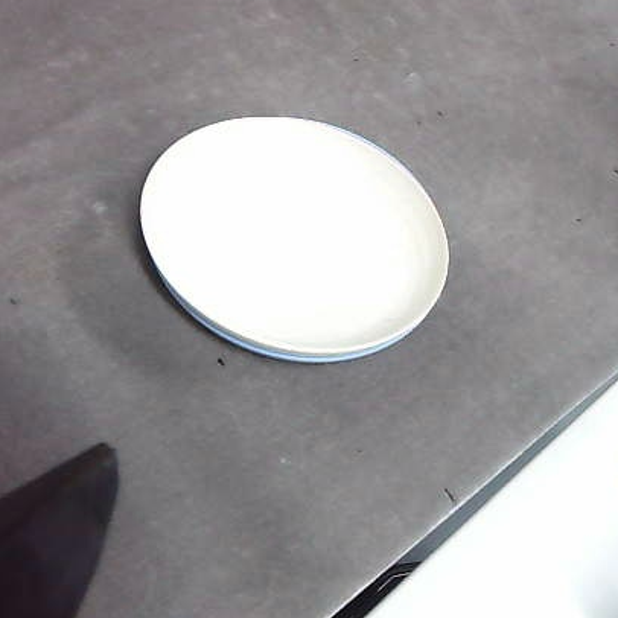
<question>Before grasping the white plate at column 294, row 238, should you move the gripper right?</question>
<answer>no</answer>
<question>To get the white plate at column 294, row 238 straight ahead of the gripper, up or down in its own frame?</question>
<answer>down</answer>
